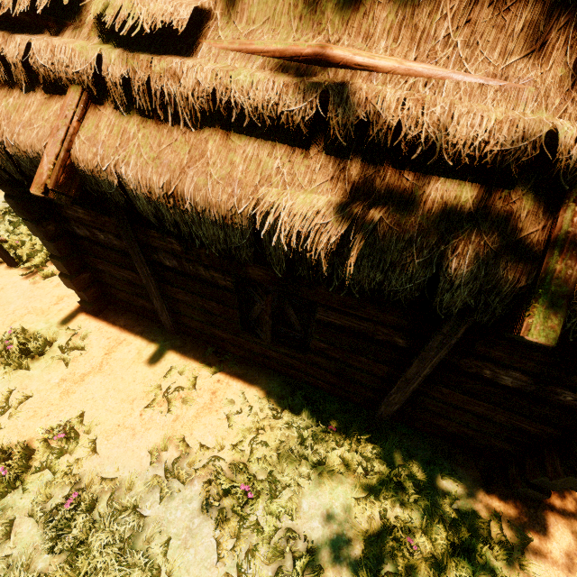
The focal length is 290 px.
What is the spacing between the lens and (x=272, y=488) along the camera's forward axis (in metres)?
3.90

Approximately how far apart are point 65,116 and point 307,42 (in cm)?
226

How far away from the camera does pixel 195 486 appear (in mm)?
3924

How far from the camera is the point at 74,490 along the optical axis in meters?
3.68

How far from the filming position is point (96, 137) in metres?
2.66

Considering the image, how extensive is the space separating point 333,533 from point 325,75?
4933mm

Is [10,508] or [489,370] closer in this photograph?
[489,370]

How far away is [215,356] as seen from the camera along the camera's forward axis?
525 centimetres

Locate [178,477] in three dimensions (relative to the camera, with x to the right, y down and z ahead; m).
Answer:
(-1.49, 2.58, 3.94)

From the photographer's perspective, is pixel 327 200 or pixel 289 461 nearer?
pixel 327 200

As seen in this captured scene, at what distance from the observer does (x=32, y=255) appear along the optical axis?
6715 millimetres

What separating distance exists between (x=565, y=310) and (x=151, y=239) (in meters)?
4.08

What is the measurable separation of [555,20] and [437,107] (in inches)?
37.4

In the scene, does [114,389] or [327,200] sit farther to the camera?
[114,389]

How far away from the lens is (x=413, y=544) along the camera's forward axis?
11.6 ft

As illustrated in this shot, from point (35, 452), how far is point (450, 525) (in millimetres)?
5742

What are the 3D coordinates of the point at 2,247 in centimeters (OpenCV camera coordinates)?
(-611, -88, 616)

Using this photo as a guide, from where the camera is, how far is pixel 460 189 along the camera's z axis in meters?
1.99

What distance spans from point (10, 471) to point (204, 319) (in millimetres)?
3128

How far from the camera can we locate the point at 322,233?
6.75ft

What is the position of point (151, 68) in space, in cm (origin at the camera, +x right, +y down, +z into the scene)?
(-113, -181, 237)

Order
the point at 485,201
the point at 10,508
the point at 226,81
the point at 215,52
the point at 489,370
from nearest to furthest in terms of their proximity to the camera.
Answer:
the point at 485,201, the point at 226,81, the point at 215,52, the point at 489,370, the point at 10,508

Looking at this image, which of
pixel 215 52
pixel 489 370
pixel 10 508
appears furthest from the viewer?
pixel 10 508
